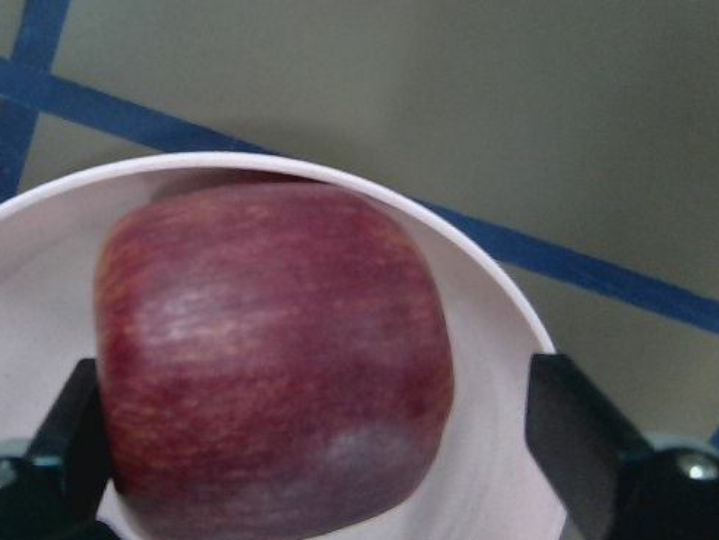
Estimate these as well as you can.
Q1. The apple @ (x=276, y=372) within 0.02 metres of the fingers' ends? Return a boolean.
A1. false

